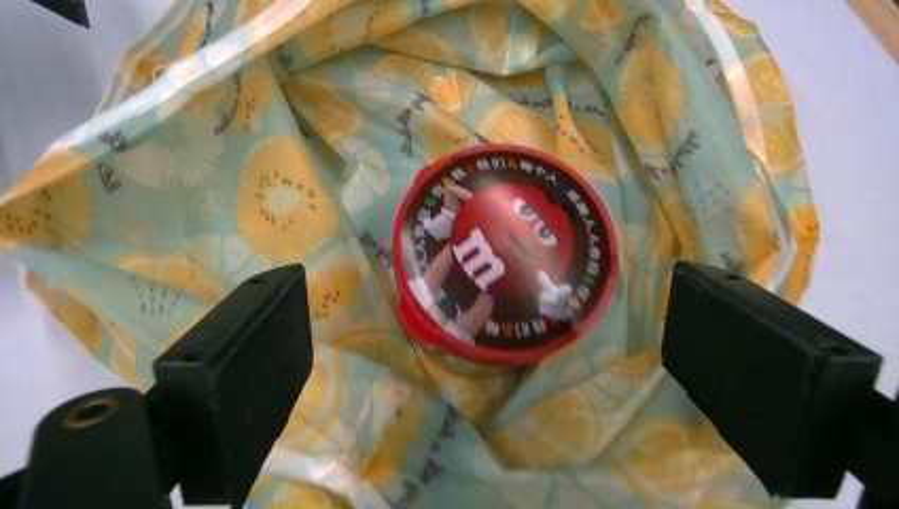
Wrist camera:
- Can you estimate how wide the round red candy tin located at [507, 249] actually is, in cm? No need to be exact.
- 6 cm
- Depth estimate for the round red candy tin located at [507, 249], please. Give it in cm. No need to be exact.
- 13 cm
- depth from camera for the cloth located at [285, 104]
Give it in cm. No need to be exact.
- 17 cm
